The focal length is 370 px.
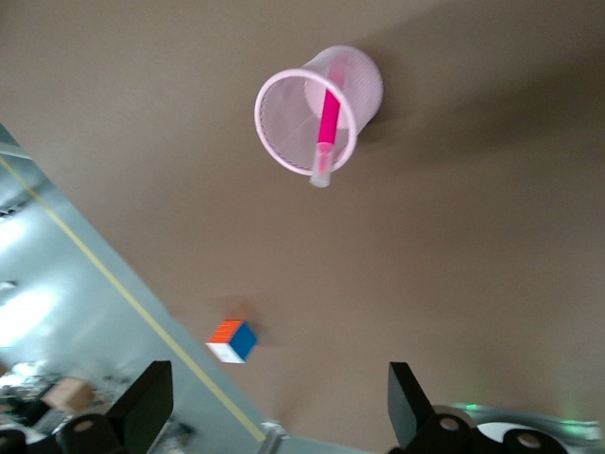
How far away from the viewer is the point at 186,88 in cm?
42.4

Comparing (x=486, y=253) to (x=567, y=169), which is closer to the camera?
(x=567, y=169)

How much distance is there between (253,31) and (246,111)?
0.086 meters

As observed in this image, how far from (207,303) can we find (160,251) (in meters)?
0.146

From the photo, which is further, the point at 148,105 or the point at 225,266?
the point at 225,266

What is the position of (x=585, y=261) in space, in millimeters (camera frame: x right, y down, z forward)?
(284, 31, 368)

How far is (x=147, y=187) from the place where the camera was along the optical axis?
57.6 cm

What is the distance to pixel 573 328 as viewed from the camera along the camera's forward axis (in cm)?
42.8

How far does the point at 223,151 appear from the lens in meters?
0.466

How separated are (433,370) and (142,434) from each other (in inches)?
22.16

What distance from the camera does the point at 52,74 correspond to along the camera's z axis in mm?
497

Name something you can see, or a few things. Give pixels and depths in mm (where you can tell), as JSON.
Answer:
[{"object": "magenta-pink felt-tip marker", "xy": [326, 132], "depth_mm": 283}, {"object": "pale pink translucent plastic cup", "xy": [319, 111]}, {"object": "multicoloured puzzle cube", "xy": [232, 341], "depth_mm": 707}]

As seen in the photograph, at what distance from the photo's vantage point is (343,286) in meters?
0.545

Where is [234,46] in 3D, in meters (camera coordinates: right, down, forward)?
(-0.071, -0.186, 0.368)

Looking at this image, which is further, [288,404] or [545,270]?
[288,404]

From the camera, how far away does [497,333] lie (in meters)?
0.482

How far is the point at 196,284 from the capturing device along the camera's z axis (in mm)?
720

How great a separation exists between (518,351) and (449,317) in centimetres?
10.0
